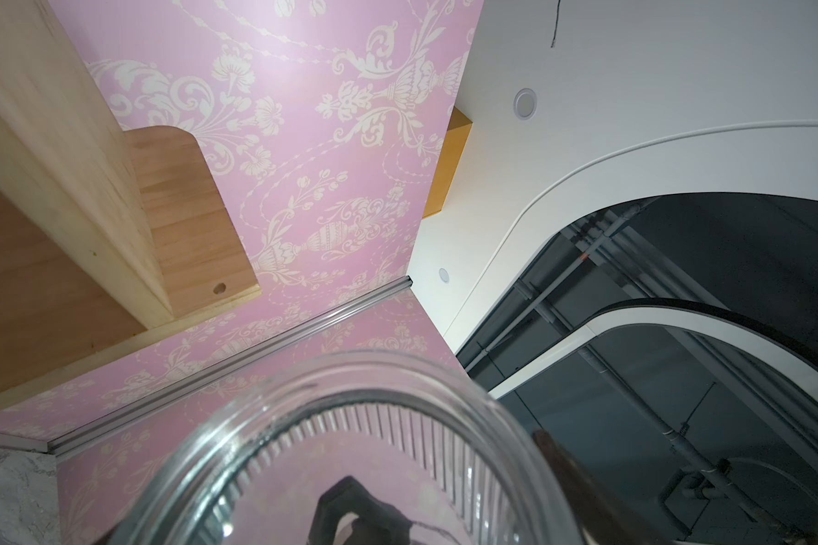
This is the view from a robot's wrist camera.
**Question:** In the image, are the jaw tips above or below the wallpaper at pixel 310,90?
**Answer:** below

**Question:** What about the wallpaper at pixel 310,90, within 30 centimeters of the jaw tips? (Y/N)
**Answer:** N

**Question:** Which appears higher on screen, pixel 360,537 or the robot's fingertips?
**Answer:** the robot's fingertips

